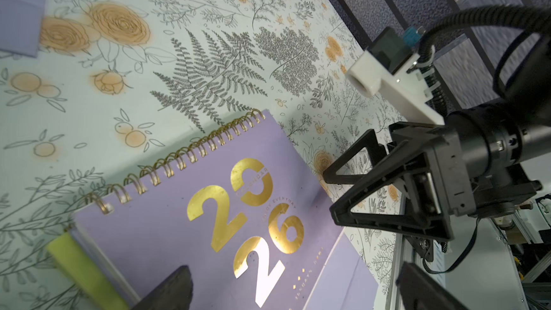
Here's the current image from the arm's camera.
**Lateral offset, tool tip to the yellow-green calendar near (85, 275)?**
About 0.103 metres to the left, I think.

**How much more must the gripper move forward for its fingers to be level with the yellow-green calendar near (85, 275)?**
0.006 metres along the approach axis.

